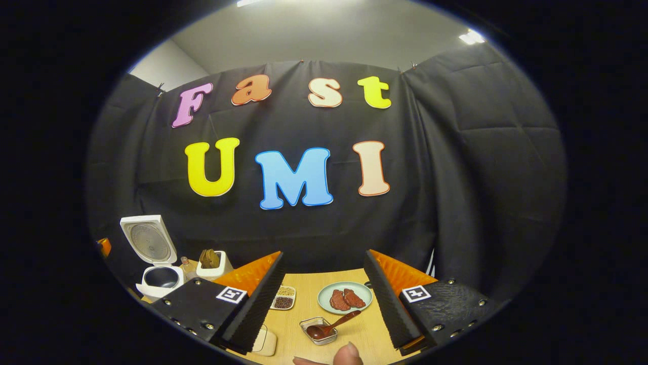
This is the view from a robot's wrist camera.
I'm checking: the spot at <391, 166> further than 150cm from the camera? Answer yes or no. Answer: No
The spot at <438, 226> is how far from the camera? Reply in plain English. Answer: The spot at <438, 226> has a depth from the camera of 64.3cm.
What's the z-distance of the spot at <281, 128> from the camera? Reply in plain English. Answer: The range from the camera to the spot at <281, 128> is 69.3cm.
What is the depth value of the spot at <307, 248>? Reply in plain English. Answer: The camera depth at the spot at <307, 248> is 73.7cm.
Work out how far the spot at <432, 147> is from the spot at <438, 226>. Reply in plain English. Answer: The Euclidean distance from the spot at <432, 147> to the spot at <438, 226> measures 46.6cm.
How far into the scene is the spot at <217, 227>, counting from the camera? Reply in plain English. Answer: Looking through the camera, the spot at <217, 227> is about 67.5cm away.
